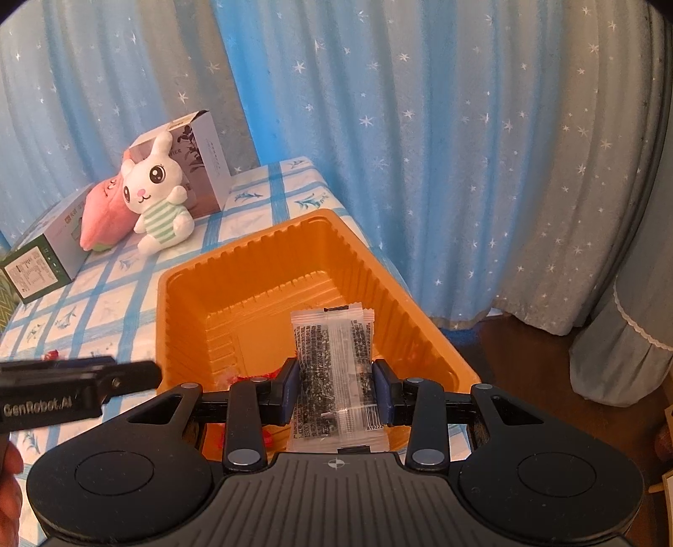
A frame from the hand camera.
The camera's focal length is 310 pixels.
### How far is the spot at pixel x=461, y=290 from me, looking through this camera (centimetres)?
101.9 centimetres

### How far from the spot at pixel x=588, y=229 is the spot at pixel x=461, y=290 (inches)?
19.6 inches

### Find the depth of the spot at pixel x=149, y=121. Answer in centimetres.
63.7 centimetres

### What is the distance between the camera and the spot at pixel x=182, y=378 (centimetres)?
24.0 centimetres

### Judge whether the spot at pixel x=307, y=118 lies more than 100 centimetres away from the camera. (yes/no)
No

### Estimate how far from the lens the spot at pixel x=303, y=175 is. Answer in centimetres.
60.4 centimetres

